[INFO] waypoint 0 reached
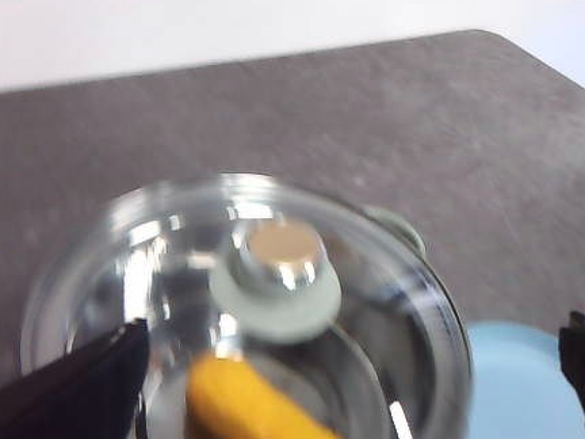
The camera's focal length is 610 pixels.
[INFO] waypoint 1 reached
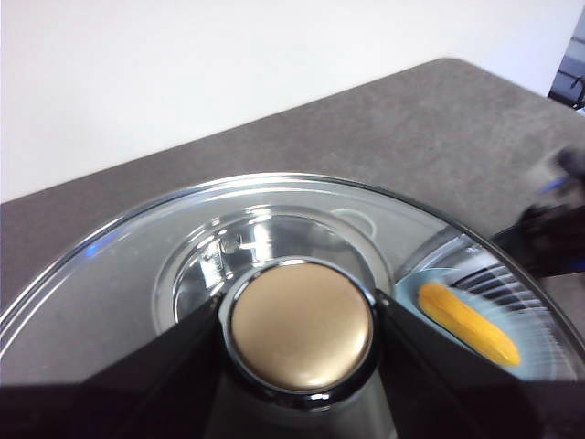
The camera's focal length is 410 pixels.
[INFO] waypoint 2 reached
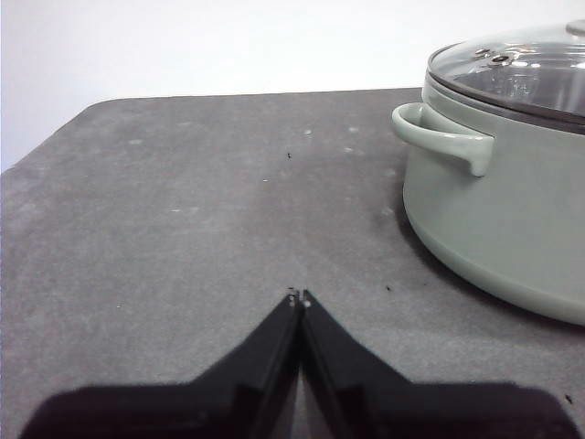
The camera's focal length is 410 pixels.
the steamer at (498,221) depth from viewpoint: 9.8 in
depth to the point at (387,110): 25.8 in
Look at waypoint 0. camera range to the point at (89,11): 28.5 in
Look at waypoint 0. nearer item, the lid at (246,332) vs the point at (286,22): the lid at (246,332)
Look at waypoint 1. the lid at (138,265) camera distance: 6.7 in
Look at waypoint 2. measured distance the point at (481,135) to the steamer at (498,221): 2.1 in
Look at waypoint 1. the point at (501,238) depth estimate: 16.9 in
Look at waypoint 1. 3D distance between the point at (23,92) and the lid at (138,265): 24.4 in
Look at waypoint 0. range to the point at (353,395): 17.4 in
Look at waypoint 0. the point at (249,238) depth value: 12.9 in
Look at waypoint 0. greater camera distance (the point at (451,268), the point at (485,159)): the point at (485,159)
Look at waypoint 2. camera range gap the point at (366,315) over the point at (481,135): 2.0 in
